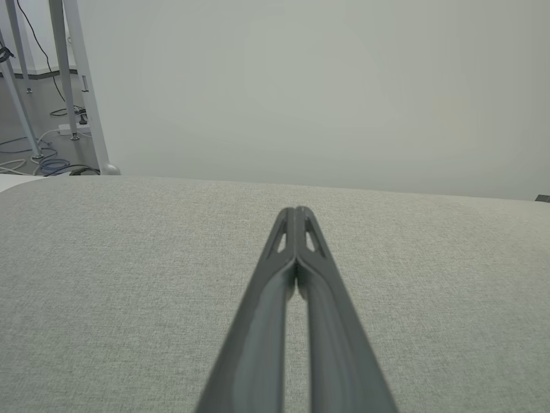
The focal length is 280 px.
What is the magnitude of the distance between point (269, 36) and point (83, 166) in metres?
1.034

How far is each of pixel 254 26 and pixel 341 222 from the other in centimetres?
42.6

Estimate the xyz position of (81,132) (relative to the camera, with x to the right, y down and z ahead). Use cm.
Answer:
(-99.1, -37.9, 143.3)

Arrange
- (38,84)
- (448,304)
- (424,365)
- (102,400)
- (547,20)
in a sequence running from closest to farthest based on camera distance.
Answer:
1. (102,400)
2. (424,365)
3. (448,304)
4. (547,20)
5. (38,84)

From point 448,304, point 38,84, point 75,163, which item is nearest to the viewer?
point 448,304

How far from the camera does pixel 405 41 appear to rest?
0.533 meters

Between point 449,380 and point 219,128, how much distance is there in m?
0.608

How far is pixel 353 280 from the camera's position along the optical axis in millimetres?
290

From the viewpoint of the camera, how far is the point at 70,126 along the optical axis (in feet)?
4.471

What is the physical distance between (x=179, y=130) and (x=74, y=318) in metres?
0.512

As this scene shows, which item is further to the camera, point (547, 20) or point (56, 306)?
point (547, 20)

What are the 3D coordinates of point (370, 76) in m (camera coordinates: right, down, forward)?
(0.202, -0.277, 0.573)

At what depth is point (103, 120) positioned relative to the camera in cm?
66.1

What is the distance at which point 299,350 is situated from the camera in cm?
22.7

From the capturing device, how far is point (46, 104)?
5.920ft

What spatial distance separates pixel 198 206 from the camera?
1.270 ft

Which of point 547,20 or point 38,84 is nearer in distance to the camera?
point 547,20

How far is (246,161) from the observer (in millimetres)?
699

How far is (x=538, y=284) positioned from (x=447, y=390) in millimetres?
207

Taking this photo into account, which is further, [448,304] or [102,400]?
[448,304]

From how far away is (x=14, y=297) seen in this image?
247 mm

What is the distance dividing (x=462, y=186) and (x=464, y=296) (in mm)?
538

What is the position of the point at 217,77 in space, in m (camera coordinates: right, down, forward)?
(-0.121, -0.276, 0.591)
